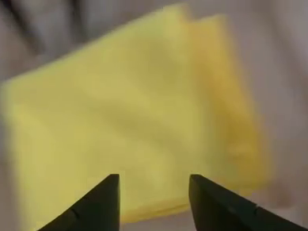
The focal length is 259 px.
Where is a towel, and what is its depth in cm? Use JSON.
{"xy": [131, 125], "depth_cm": 20.5}
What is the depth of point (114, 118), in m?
0.210
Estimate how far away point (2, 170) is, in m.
0.248
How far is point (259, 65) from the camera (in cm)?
20.1
